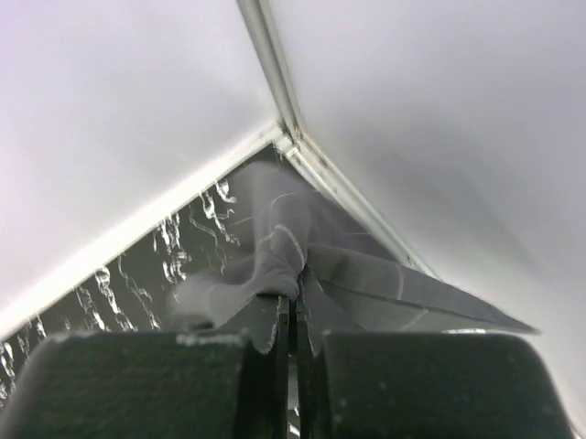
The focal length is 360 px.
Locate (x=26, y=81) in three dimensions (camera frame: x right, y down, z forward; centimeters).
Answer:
(-27.8, -14.6, 36.5)

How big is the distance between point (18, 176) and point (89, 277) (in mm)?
234

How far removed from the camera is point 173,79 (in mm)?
463

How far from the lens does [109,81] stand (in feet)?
1.36

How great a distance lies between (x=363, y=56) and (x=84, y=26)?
0.28 metres

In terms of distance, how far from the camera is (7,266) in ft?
1.74

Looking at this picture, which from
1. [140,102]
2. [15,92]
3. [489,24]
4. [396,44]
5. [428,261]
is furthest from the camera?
[428,261]

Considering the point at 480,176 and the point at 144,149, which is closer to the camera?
the point at 480,176

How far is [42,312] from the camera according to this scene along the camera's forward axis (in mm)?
610

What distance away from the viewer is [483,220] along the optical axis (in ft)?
1.02

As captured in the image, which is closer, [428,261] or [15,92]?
[15,92]

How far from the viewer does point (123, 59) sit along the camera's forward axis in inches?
15.97

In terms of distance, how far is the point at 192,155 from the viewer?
1.931 feet

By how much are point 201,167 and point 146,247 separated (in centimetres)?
16.6

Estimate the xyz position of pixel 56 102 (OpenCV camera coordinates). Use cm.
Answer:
(-26.9, -13.5, 39.7)

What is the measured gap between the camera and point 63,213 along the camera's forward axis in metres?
0.52

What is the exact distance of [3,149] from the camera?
1.316ft

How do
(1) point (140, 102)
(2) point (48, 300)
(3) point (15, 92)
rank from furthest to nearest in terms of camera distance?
(2) point (48, 300) → (1) point (140, 102) → (3) point (15, 92)

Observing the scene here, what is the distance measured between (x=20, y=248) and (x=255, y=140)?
15.68 inches

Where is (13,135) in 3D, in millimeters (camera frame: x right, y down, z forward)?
(-317, -98, 397)

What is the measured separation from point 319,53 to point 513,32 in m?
0.24

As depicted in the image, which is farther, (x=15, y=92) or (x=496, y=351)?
(x=15, y=92)

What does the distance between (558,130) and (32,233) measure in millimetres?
618
